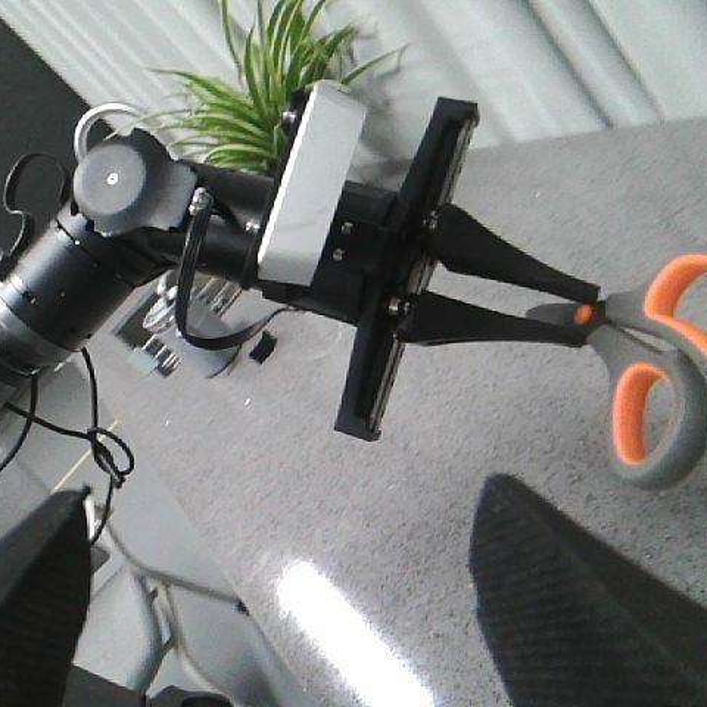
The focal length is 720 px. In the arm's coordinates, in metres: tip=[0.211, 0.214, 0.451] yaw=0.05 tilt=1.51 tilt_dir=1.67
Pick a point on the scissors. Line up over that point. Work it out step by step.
Scissors: at (698, 357)
Spot straight below the gripper: below the picture
Gap right in the picture ≈ 0.082 m
Gap up in the picture ≈ 0.097 m
Picture right, in the arm's axes = (cos(yaw), sin(yaw)) = (cos(0.05), sin(0.05)) = (0.999, 0.050)
Picture up, in the arm's axes = (-sin(yaw), cos(yaw)) = (-0.050, 0.999)
Move = gap right · picture right + gap up · picture up = 0.082 · (0.999, 0.050) + 0.097 · (-0.050, 0.999) = (0.077, 0.101) m
Goal = tip + move = (0.211, 0.214) + (0.077, 0.101) = (0.288, 0.315) m
Distance to move = √(0.077² + 0.101²) = 0.127 m
Lined up before moving (within 0.02 m)? 0.127 ≥ 0.02, so no
